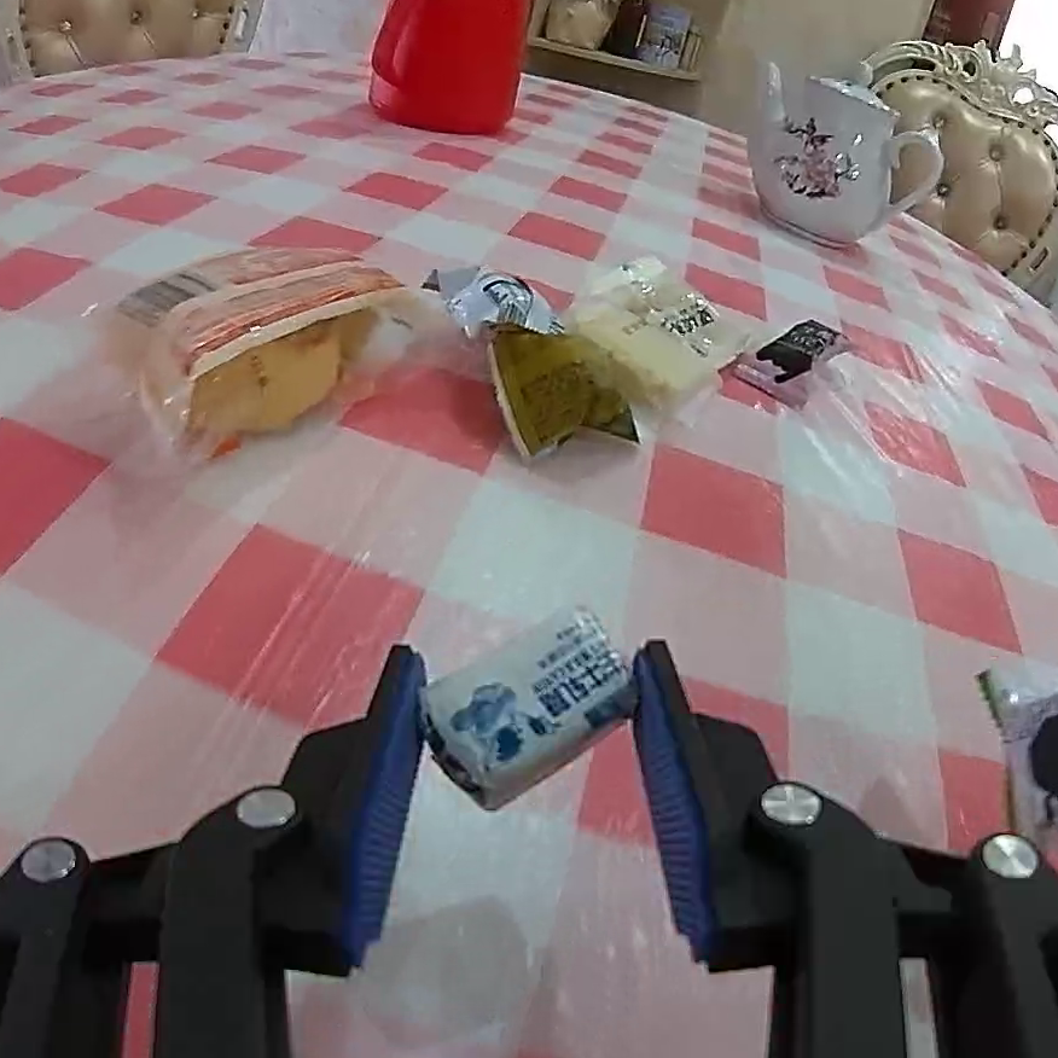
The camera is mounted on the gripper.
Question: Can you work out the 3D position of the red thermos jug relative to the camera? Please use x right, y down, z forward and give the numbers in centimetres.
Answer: -6.4, -39.8, 54.3

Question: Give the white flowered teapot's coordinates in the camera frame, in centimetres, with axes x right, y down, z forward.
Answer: 25.3, -27.7, 54.9

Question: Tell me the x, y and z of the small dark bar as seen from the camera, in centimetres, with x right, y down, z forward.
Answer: 13.1, -6.4, 35.5

